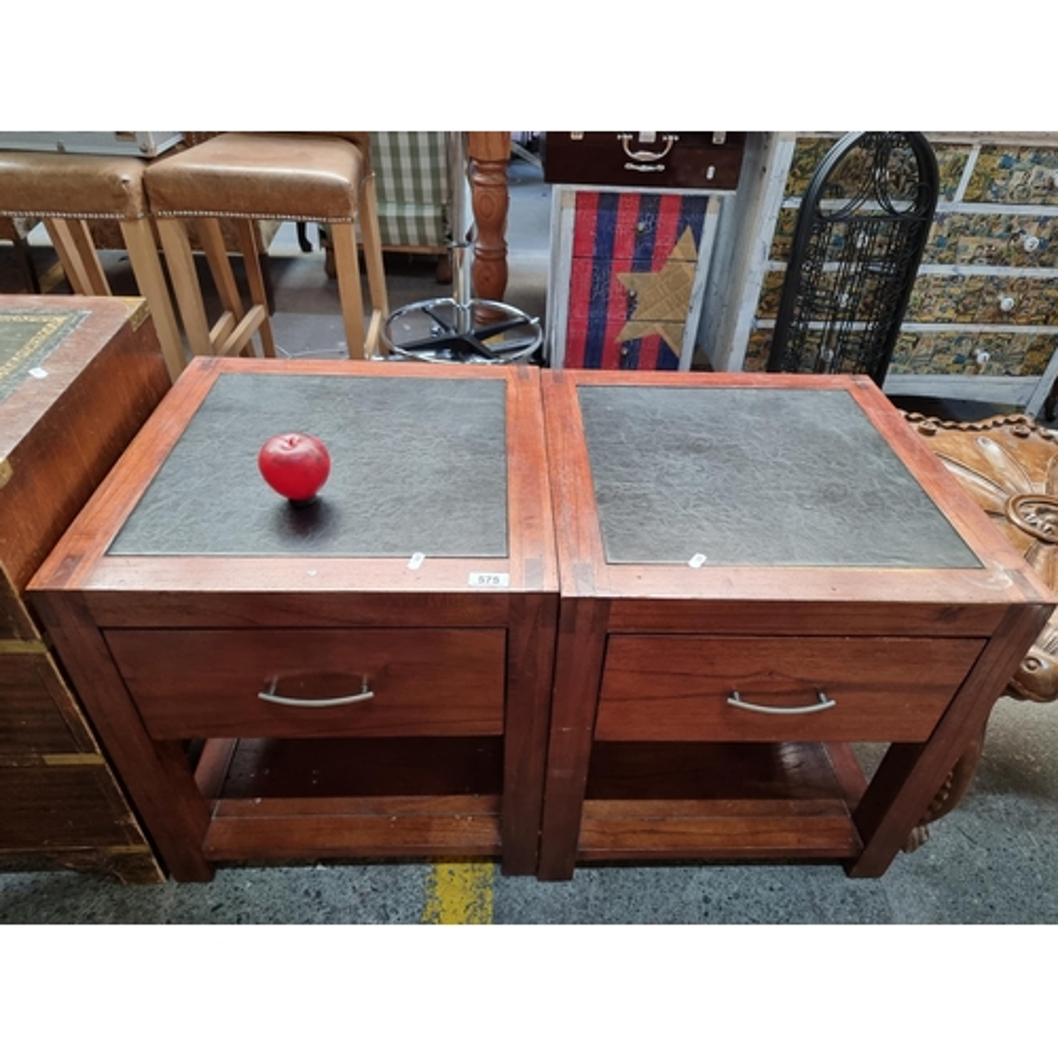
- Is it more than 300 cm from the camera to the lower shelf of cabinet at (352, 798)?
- no
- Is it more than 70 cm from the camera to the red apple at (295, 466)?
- yes
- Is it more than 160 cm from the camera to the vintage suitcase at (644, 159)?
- yes
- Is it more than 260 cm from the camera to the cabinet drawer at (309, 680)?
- no
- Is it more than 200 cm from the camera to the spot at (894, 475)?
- no
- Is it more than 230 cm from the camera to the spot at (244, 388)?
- no
